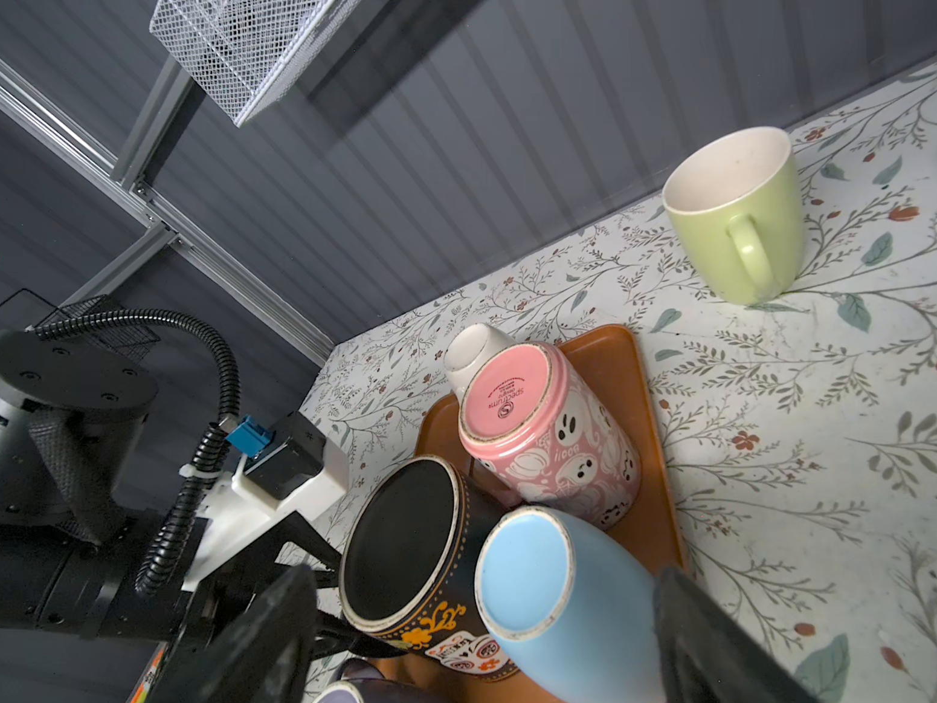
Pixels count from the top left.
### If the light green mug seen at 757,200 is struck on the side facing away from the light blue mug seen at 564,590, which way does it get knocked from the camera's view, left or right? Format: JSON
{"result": "left"}

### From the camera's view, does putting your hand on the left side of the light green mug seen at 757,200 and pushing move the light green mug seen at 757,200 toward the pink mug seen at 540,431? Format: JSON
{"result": "no"}

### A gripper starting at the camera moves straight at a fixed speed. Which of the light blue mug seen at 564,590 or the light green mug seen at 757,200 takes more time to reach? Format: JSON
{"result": "the light green mug"}

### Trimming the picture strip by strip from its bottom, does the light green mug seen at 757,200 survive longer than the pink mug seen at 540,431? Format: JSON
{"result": "yes"}

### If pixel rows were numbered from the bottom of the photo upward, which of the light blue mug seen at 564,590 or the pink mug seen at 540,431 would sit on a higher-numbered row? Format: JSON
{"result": "the pink mug"}

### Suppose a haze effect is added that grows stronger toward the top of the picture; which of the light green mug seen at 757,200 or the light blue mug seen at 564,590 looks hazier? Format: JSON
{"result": "the light green mug"}

